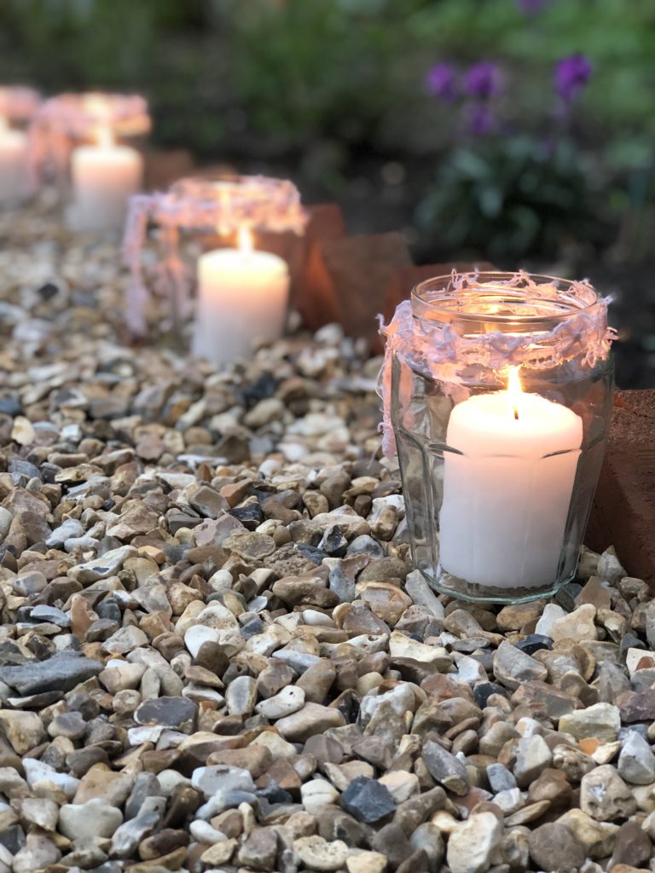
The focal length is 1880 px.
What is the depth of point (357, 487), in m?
0.878
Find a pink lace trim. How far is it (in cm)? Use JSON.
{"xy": [489, 347], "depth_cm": 75.9}
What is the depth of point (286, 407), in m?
1.056
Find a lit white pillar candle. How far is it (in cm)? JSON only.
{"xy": [507, 488], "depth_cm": 76.1}
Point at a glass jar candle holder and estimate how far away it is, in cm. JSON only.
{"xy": [498, 427], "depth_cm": 75.4}
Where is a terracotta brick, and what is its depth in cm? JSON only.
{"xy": [351, 280], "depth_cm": 113.7}
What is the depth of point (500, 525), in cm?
76.7
